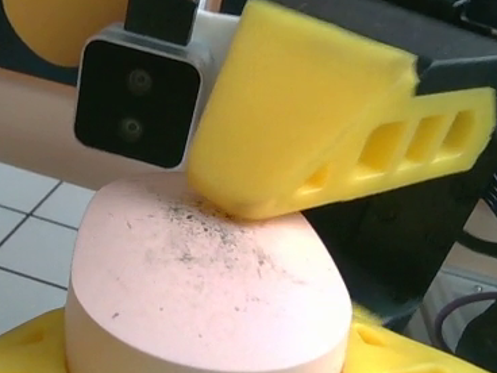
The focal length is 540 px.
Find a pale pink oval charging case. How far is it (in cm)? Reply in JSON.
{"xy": [207, 322], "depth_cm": 6.3}
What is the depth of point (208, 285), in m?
0.068
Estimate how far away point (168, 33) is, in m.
0.173
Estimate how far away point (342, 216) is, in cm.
15.8
